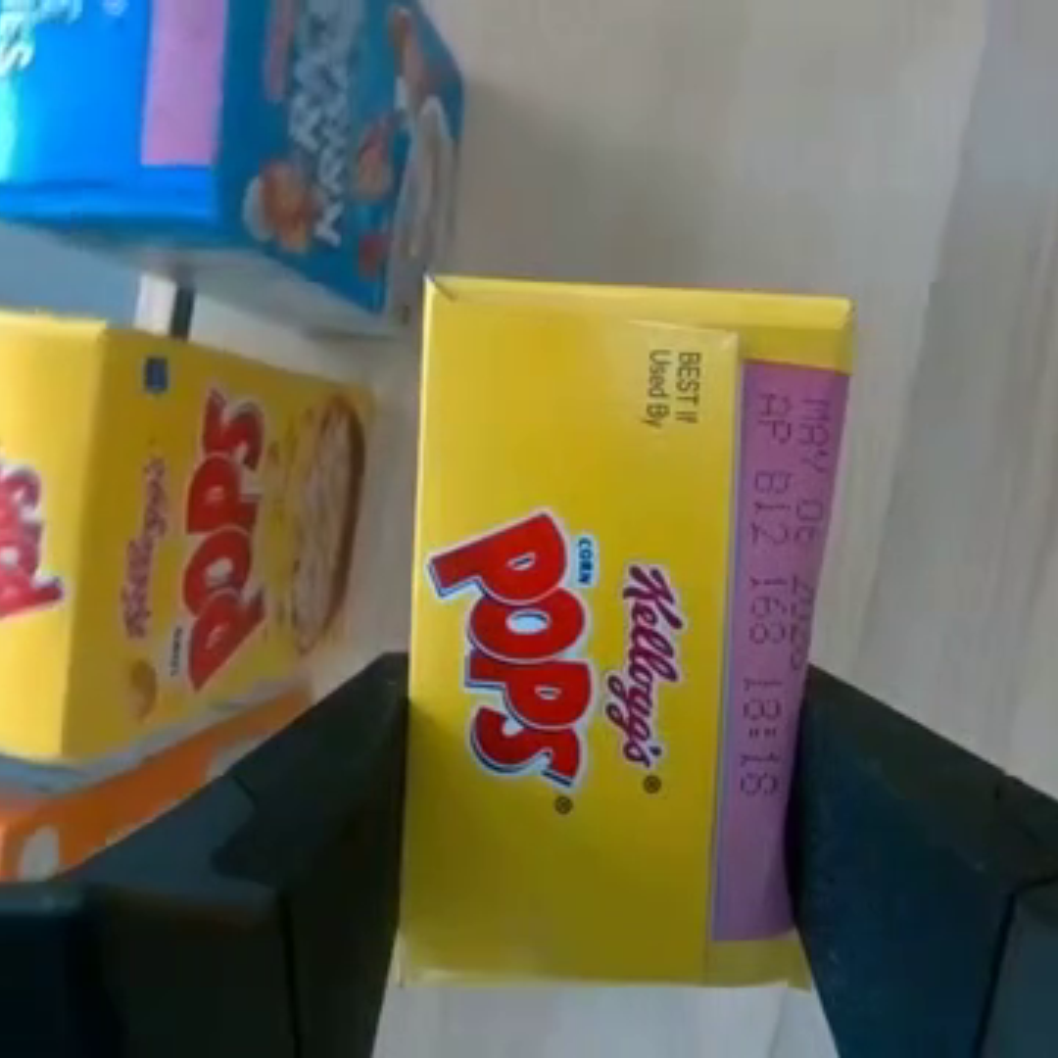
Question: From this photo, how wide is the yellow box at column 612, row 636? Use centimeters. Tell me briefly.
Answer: Edge to edge, the yellow box at column 612, row 636 spans 3.8 cm.

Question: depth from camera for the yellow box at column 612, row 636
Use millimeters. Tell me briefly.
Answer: In camera coordinates, the yellow box at column 612, row 636 has a depth of 90 mm.

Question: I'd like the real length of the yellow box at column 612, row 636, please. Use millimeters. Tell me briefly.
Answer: At full length, the yellow box at column 612, row 636 measures close to 66 mm.

